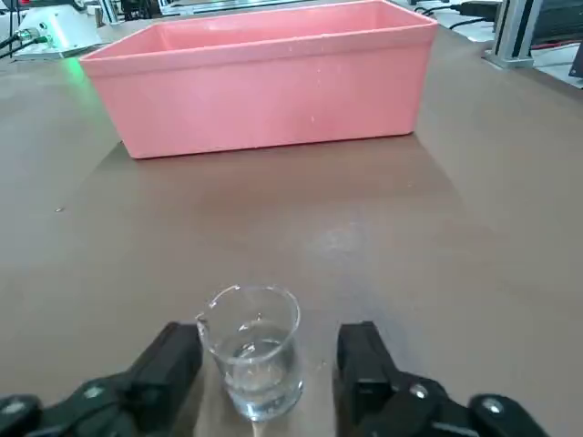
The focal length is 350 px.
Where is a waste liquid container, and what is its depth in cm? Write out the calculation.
Pixel: (265, 73)
Endpoints: (99, 94), (427, 63)
Span in pixels = √((427 - 99)² + (94 - 63)²) = 329 px
Actual span ≈ 30.2 cm
Distance = focal length × actual span / span in pixels = 350 × 30.2 / 329 = 32.1 cm
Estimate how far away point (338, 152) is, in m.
0.35
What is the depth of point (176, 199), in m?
0.30
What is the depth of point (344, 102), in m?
0.34
